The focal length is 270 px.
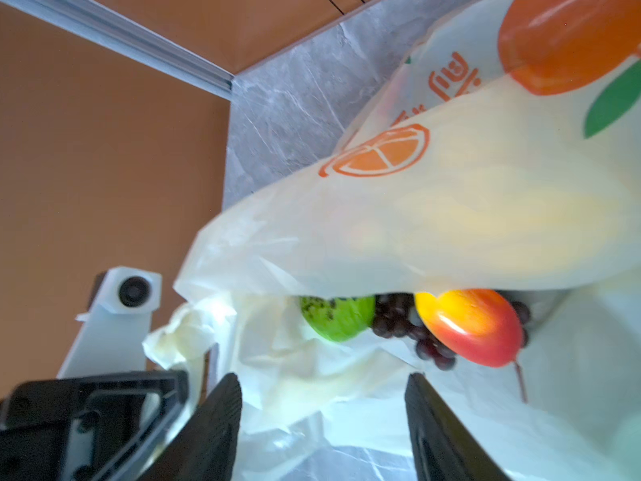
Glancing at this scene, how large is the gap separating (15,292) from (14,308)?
0.025 meters

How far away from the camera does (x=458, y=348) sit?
19.5cm

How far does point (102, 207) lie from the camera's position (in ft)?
1.658

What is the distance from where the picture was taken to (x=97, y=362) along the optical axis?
185 millimetres

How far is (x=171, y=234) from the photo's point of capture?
592 mm

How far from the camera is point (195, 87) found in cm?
59.4

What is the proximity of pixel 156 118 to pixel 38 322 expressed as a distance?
393 mm

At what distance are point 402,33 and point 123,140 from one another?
515mm

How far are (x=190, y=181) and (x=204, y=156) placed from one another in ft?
0.211

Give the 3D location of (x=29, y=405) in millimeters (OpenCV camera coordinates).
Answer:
(-151, 80, 146)

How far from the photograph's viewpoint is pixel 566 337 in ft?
0.630

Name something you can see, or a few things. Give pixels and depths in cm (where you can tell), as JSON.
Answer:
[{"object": "bumpy green fruit", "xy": [338, 317]}, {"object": "mango", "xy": [471, 329], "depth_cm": 18.4}, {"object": "bag", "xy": [450, 209]}]

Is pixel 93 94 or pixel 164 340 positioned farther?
pixel 93 94

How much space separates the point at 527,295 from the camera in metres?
0.223

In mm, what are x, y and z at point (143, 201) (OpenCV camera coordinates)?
(-354, -75, 549)

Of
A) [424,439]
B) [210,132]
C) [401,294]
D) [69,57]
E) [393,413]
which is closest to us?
[424,439]

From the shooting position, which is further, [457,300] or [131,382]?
[457,300]

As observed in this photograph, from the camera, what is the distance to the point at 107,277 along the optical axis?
204mm
